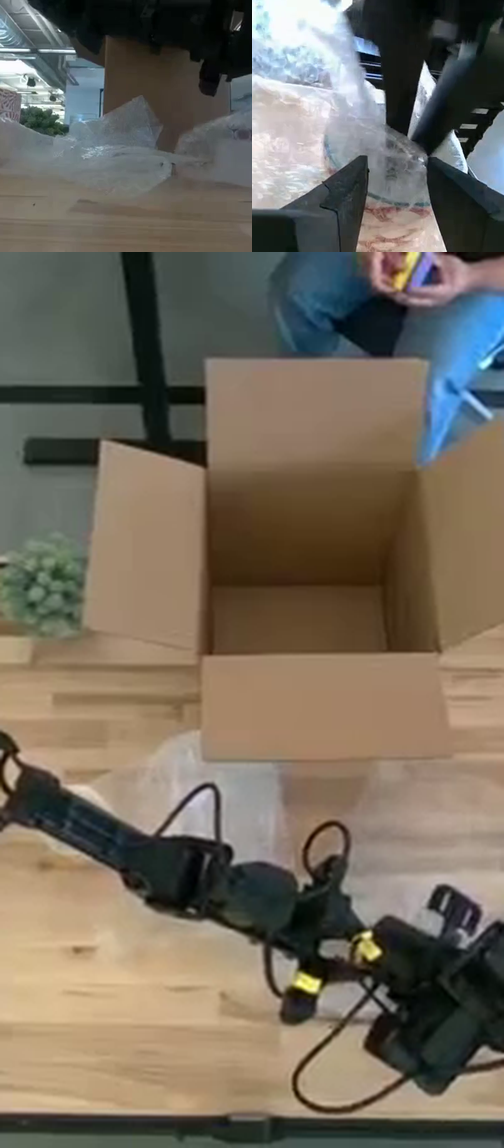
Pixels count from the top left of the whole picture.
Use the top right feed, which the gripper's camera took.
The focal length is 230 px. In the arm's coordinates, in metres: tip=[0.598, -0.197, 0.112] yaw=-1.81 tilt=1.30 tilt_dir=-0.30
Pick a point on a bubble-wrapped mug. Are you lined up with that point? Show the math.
Bubble-wrapped mug: pixel (382, 164)
Where the gripper would land if lowered vertically: (394, 177)
Gap right in the image ≈ -0.006 m
Gap up in the image ≈ 0.007 m
Image right, in the arm's axes = (cos(yaw), sin(yaw)) = (cos(-1.81), sin(-1.81)) = (-0.237, -0.972)
Image up, in the arm's axes = (-sin(yaw), cos(yaw)) = (0.972, -0.237)
Move = gap right · image right + gap up · image up = -0.006 · (-0.237, -0.972) + 0.007 · (0.972, -0.237) = (0.008, 0.004) m
Goal = tip + move = (0.598, -0.197) + (0.008, 0.004) = (0.606, -0.193) m
Distance to move = √(0.008² + 0.004²) = 0.009 m
Lined up (within 0.02 m)? 0.009 < 0.02, so yes
